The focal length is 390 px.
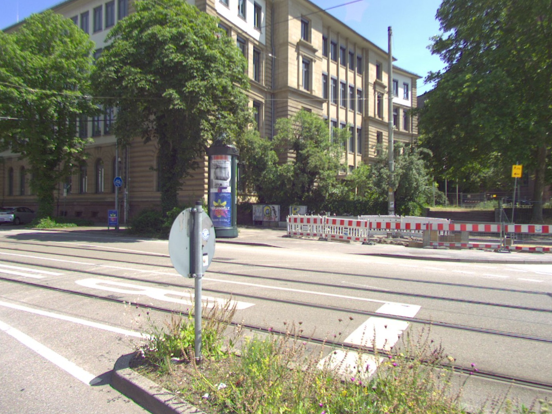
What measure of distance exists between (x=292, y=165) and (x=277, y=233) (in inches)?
265

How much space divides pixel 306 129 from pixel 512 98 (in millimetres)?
12967

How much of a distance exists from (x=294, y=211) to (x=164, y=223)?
360 inches

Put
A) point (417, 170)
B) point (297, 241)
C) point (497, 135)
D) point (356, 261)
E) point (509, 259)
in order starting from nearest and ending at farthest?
1. point (356, 261)
2. point (509, 259)
3. point (297, 241)
4. point (417, 170)
5. point (497, 135)

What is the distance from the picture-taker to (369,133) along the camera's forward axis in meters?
44.9

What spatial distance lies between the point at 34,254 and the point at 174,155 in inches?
383

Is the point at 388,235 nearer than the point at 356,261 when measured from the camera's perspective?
No

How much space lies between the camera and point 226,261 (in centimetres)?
1112

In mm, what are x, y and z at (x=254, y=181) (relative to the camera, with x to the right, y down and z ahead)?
(-1539, -1769, 27750)

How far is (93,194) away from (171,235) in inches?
684

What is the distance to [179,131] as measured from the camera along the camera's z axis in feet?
71.2

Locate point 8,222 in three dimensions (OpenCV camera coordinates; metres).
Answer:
(-20.40, 1.14, 28.52)

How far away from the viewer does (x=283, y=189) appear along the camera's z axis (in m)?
25.5

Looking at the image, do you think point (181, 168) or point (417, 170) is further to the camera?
point (417, 170)

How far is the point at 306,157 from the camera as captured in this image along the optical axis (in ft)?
85.8

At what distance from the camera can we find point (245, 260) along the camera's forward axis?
11410 mm

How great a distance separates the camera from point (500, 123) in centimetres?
2516

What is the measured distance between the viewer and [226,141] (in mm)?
18508

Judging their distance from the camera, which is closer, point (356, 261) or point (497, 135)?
point (356, 261)

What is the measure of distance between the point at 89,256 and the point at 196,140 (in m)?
11.2

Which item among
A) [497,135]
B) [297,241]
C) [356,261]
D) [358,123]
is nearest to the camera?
[356,261]

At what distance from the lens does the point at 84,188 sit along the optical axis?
110 ft

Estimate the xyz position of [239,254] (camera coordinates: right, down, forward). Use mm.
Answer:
(-1253, 1568, 13424)
